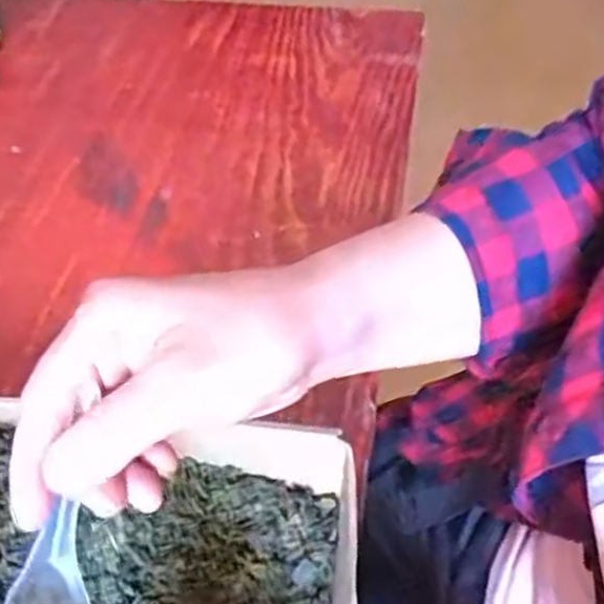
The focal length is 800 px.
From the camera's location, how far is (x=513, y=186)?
36.6cm

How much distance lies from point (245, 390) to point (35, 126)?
50.1 centimetres

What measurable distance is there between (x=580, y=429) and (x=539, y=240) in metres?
0.104

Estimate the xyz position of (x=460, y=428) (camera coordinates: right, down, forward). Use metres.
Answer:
(0.101, 0.081, 0.512)

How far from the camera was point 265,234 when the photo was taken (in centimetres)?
59.9

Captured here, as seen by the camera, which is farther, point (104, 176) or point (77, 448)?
point (104, 176)

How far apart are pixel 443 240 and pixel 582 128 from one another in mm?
96

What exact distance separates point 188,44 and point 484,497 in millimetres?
537

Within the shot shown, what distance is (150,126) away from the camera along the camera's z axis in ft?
2.300

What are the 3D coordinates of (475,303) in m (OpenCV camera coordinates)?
(0.075, 0.001, 0.357)

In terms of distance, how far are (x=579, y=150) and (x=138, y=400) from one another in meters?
0.232

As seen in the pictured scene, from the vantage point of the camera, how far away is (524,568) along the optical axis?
15.30 inches

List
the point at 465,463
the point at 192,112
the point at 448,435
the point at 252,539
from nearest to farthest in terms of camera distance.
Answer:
the point at 252,539 → the point at 465,463 → the point at 448,435 → the point at 192,112

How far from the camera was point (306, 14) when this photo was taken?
82.5cm

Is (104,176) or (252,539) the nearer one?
(252,539)

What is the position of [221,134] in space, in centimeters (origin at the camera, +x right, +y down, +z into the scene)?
(-6.9, -13.9, 68.9)

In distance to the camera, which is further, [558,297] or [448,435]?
[448,435]

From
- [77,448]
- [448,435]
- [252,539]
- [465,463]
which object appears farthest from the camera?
[448,435]

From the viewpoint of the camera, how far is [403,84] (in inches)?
29.45

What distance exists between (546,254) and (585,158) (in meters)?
0.049

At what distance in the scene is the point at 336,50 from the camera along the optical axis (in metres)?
0.796

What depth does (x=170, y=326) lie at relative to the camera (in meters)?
0.274

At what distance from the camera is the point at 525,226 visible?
1.178 feet
